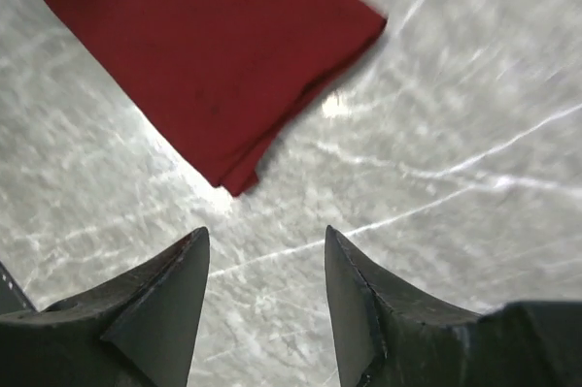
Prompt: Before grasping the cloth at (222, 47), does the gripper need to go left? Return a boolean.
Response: true

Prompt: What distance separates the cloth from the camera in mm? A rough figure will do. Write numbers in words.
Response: three hundred forty-six millimetres

